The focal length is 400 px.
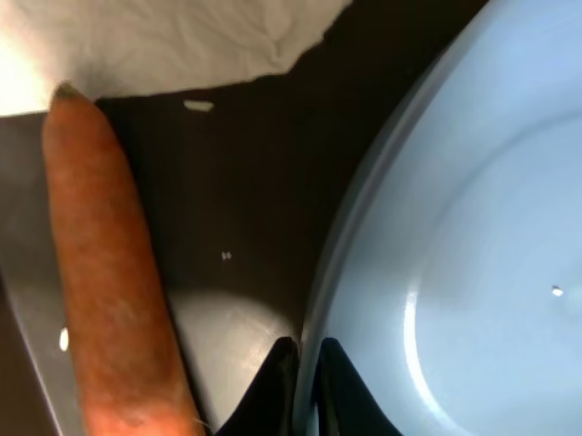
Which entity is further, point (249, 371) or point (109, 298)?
point (249, 371)

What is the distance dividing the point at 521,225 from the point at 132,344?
11.2cm

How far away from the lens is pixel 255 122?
0.337 ft

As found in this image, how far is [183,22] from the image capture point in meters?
0.092

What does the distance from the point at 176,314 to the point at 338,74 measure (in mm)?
79

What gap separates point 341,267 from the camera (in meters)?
0.108

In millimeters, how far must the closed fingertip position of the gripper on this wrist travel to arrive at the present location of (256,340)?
25

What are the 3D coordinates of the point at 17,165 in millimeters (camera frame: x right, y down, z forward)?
(-67, -13, 98)

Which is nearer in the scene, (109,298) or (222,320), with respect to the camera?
(109,298)

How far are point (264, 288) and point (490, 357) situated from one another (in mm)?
77

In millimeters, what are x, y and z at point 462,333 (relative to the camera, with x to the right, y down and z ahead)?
(54, 36, 121)

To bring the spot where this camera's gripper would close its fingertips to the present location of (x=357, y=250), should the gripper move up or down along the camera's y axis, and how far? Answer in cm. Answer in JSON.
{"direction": "up", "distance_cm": 2.5}

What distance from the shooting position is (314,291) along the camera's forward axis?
113 millimetres

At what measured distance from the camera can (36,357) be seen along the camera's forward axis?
0.109m

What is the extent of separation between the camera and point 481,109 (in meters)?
0.103

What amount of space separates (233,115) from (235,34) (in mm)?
19

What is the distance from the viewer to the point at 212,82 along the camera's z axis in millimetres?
99

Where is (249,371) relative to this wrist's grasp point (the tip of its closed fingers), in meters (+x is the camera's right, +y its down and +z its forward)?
(-0.015, 0.012, 0.023)

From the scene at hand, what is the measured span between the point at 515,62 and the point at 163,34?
8.8cm

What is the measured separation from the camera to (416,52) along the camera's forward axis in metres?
0.100

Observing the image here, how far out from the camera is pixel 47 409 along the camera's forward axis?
0.113m

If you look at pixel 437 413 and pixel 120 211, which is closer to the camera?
pixel 120 211

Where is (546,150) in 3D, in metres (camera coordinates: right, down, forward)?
(0.074, -0.019, 0.110)

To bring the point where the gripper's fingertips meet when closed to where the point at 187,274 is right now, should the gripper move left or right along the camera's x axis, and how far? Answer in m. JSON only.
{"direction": "left", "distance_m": 0.031}
